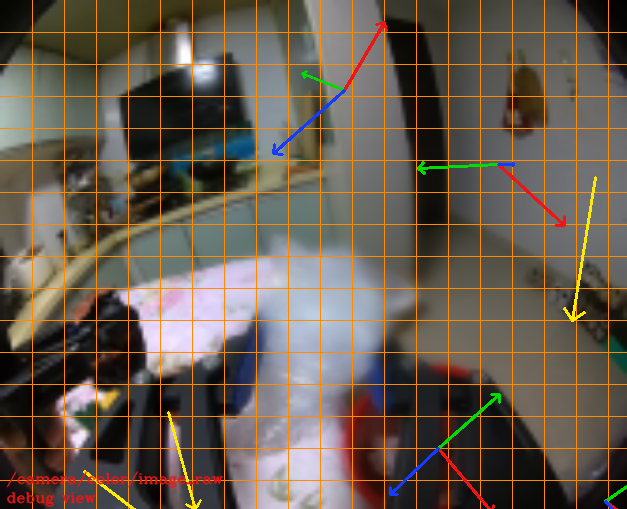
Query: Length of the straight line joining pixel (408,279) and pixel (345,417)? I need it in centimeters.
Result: around 99.8cm
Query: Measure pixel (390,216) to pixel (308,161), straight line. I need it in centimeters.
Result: around 51.2cm
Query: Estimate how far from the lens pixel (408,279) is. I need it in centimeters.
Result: around 113.5cm
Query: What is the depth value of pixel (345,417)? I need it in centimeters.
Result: around 24.5cm
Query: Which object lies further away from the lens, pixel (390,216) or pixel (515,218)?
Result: pixel (515,218)
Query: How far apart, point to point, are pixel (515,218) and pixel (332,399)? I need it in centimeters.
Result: around 206.1cm
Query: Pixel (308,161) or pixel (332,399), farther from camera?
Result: pixel (308,161)
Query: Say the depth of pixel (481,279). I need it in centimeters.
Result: around 131.7cm
